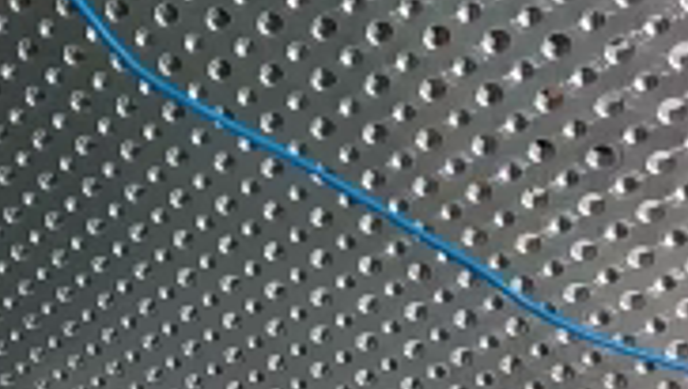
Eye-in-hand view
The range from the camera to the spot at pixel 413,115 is 43 centimeters.
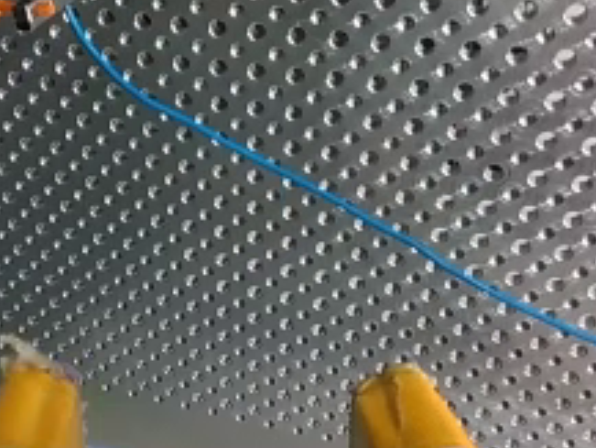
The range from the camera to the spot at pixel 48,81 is 45 centimeters.
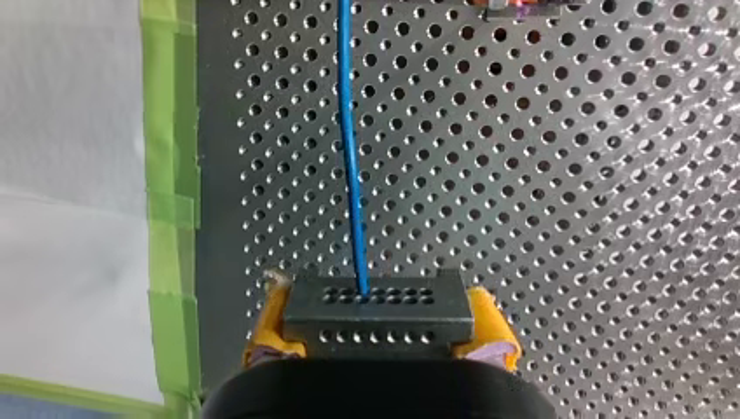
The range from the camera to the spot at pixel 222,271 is 43 centimeters.
